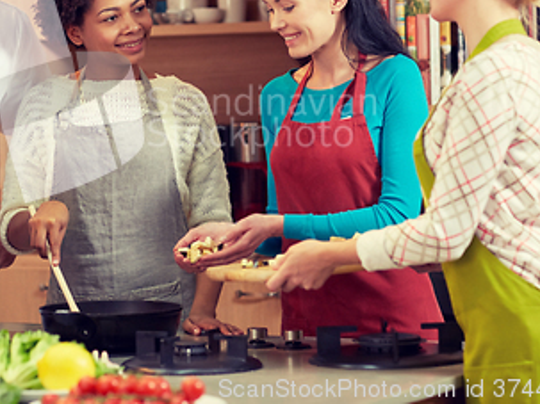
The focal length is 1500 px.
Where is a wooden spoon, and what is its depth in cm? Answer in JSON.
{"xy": [57, 273], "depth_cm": 274.8}
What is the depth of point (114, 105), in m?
3.464
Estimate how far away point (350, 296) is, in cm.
313.7
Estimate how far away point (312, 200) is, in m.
3.189
